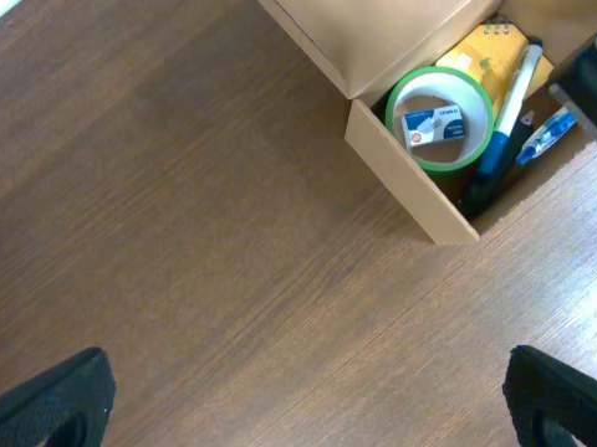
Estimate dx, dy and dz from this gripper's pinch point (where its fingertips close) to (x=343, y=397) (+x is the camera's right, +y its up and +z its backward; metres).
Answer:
(0.039, -0.127, -0.274)

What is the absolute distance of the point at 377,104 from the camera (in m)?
0.36

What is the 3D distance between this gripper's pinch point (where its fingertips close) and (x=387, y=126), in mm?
272

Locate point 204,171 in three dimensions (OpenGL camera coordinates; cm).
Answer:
(-9.0, 5.0, -39.3)

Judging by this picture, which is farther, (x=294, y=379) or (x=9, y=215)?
(x=9, y=215)

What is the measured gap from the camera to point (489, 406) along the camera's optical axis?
35.9 centimetres

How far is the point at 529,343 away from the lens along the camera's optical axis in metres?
0.36

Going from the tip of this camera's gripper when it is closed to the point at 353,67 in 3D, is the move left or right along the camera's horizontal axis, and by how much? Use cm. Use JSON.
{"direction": "right", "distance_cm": 3.7}

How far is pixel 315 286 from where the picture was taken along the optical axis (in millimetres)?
378

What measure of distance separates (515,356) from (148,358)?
1.191 feet

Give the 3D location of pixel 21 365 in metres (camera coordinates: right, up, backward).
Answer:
(-0.264, -0.136, -0.392)

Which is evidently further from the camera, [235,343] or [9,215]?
[9,215]

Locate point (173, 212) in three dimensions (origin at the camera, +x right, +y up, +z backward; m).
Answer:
(-0.119, 0.010, -0.392)

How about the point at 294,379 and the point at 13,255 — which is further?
the point at 13,255

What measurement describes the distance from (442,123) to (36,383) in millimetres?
359

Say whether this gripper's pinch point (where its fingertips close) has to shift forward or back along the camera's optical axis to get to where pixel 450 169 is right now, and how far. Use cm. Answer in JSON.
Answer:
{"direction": "forward", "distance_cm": 22.7}

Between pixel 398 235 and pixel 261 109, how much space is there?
0.18 meters

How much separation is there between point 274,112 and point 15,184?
0.869 feet

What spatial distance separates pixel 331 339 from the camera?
0.37 meters

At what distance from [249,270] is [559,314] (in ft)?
0.95

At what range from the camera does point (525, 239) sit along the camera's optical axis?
36.7 centimetres

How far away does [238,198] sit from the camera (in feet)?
1.27

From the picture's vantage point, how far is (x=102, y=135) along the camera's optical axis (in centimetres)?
40.3

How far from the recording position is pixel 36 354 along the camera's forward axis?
1.285 feet

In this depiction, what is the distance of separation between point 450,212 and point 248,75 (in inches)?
9.43
